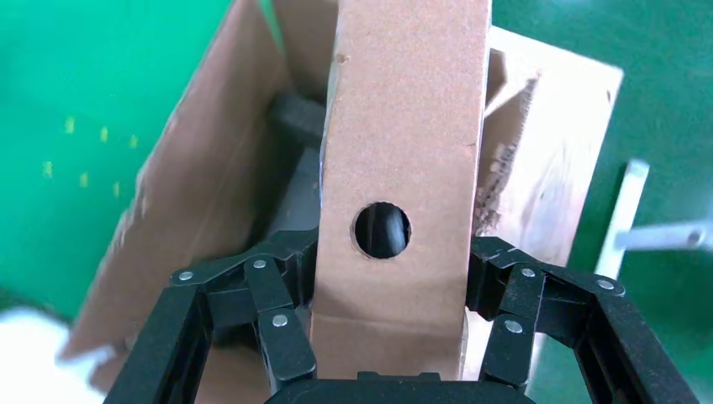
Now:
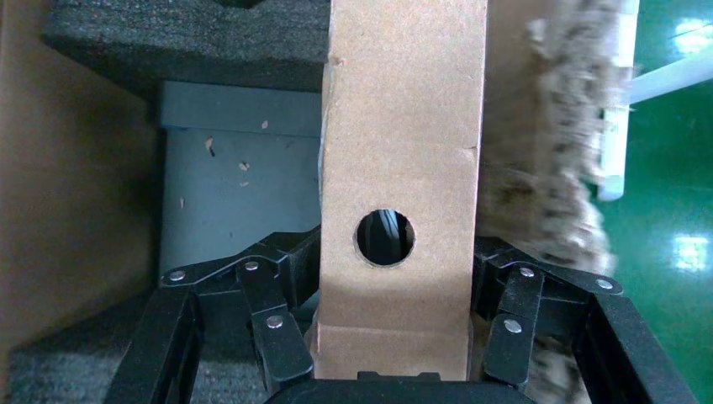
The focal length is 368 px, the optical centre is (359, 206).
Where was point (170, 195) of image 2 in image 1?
[286, 197]
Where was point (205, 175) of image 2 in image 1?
[311, 193]
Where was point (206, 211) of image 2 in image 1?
[303, 214]
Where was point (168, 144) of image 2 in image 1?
[297, 168]
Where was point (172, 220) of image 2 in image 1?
[282, 212]
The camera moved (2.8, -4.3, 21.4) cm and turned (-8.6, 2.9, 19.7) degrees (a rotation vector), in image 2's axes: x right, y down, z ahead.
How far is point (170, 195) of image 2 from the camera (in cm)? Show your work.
Match in image 1: (286, 197)
Lens distortion: small
Without the rotation = (286, 197) rotated by (8.6, -2.9, -19.7) degrees = (258, 171)
Parallax in x = 258 - 170 = 88 px
Pixels from centre = 258 - 359 = -101 px
Depth = (focal length × move right - pixels from centre × move ahead) / parallax = (368 × 2.8 - (-101) × 21.4) / 88 = (1030.4 - (-2161.4)) / 88 = 3191.8 / 88 = 36.3 cm
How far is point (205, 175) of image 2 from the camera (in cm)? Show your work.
Match in image 1: (311, 193)
Lens distortion: small
Without the rotation = (311, 193) rotated by (8.6, -2.9, -19.7) degrees = (280, 158)
Parallax in x = 280 - 205 = 75 px
Pixels from centre = 280 - 359 = -79 px
Depth = (focal length × move right - pixels from centre × move ahead) / parallax = (368 × 2.8 - (-79) × 21.4) / 75 = (1030.4 - (-1690.6)) / 75 = 2721 / 75 = 36.3 cm
